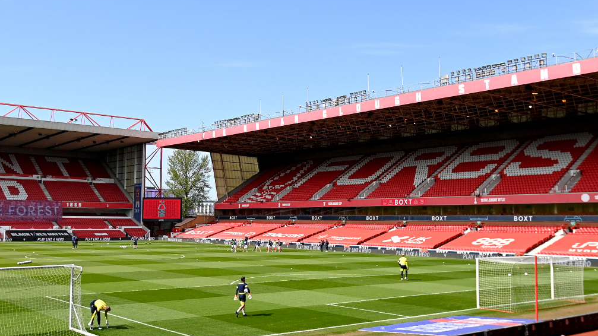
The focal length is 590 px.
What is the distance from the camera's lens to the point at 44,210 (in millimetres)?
71741

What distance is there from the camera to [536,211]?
174 ft

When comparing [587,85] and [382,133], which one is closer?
[587,85]

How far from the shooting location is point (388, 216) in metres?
64.5

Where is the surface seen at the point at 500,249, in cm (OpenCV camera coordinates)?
(1577, 650, 4741)

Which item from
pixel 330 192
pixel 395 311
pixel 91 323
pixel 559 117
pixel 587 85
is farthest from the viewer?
pixel 330 192

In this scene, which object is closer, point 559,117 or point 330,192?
point 559,117

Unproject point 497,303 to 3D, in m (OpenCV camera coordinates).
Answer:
(7.87, 5.40, 23.84)

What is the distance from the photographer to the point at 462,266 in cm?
3983

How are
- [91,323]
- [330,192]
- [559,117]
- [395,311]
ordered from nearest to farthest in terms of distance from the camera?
[91,323], [395,311], [559,117], [330,192]

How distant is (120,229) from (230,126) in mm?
23013

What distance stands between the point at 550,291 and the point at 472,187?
29816 mm

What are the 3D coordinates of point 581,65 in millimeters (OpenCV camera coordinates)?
(17097, -6133, 37892)

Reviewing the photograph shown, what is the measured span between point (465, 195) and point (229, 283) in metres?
31.9

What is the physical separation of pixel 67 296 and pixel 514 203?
1569 inches

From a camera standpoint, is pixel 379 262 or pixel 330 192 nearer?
pixel 379 262

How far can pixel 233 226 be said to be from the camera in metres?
76.2

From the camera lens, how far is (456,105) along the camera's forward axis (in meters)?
49.8

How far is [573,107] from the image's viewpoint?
167ft

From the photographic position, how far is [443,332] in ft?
57.4

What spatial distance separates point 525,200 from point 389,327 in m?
35.8

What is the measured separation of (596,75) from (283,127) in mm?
30226

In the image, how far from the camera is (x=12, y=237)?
65461 mm
